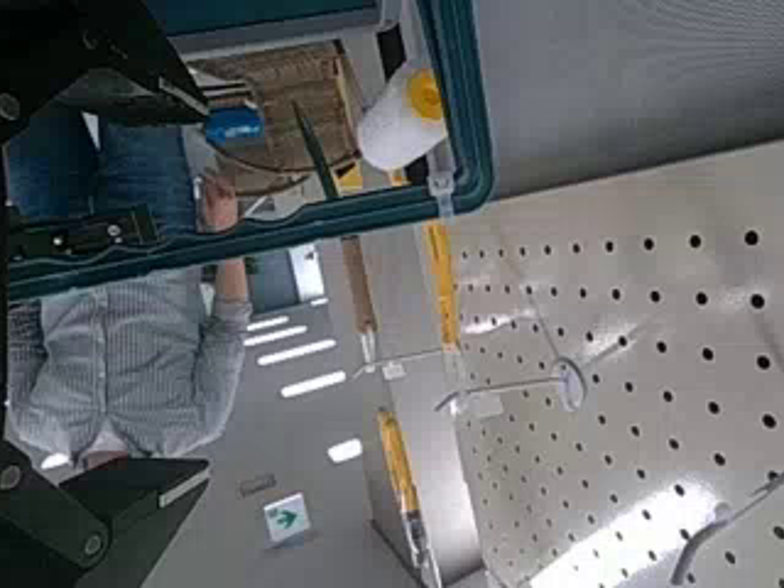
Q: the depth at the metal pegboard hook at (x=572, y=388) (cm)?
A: roughly 37.1 centimetres
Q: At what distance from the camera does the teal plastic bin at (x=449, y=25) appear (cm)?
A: roughly 16.2 centimetres
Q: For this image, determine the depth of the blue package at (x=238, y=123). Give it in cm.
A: roughly 194.2 centimetres
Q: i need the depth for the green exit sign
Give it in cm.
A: roughly 319.6 centimetres
